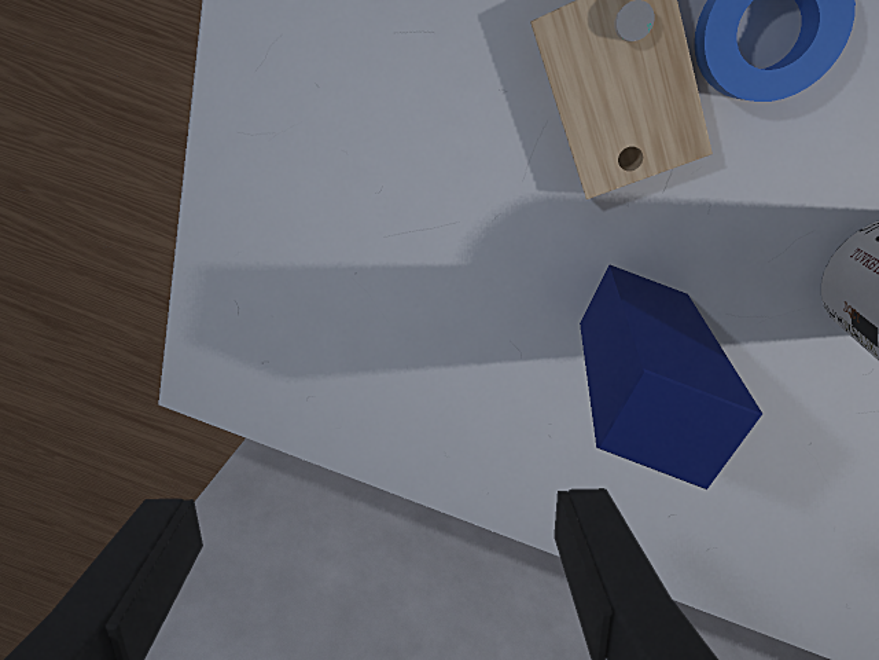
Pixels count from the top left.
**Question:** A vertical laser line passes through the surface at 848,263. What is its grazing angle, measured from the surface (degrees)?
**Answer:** 0°.

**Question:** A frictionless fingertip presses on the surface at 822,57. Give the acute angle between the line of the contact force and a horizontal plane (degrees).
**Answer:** 90°.

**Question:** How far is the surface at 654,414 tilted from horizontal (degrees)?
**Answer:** 0°.

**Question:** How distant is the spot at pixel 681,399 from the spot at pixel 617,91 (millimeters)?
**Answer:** 147 millimeters.

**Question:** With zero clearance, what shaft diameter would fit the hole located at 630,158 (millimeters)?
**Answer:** 12 millimeters.

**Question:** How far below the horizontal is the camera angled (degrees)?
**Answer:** 63°.

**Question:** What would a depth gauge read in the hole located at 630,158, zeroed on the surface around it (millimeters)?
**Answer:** 15 millimeters.

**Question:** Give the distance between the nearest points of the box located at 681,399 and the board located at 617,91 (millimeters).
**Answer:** 42 millimeters.

